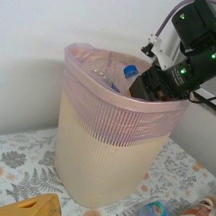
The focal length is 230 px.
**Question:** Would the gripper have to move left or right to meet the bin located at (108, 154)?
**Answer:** left

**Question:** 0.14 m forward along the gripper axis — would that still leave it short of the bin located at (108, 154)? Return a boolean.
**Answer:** true

